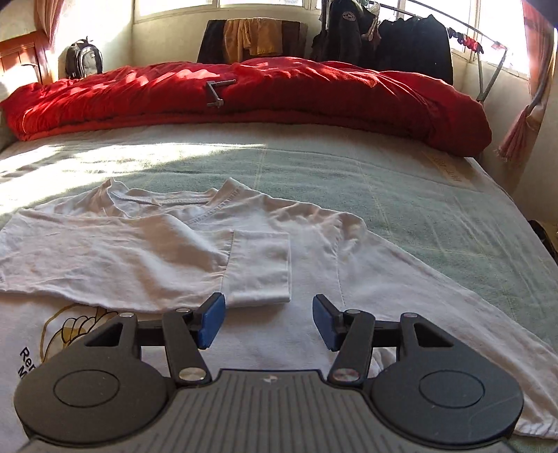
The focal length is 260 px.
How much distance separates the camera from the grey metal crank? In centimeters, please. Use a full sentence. The grey metal crank lies at roughly 56.3cm from the camera.
